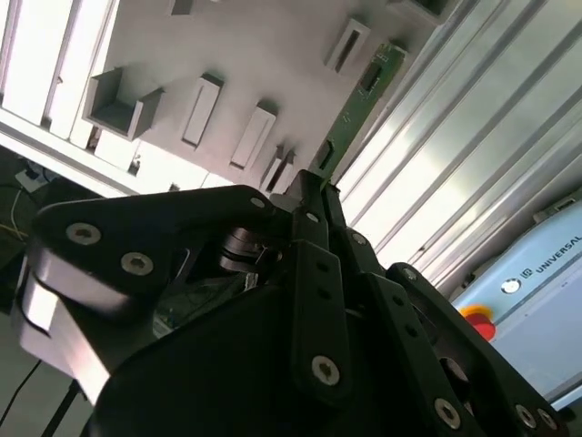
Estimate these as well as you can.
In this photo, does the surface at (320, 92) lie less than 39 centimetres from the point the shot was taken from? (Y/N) Y.
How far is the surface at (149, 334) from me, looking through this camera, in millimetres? 71 millimetres.
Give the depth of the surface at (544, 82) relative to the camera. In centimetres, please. Somewhere near 27.8 centimetres.
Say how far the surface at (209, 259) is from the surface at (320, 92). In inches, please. Approximately 8.2 inches.
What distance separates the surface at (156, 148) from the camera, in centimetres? Depth: 31.5 centimetres.
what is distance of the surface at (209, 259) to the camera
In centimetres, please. It's 10.7 centimetres away.
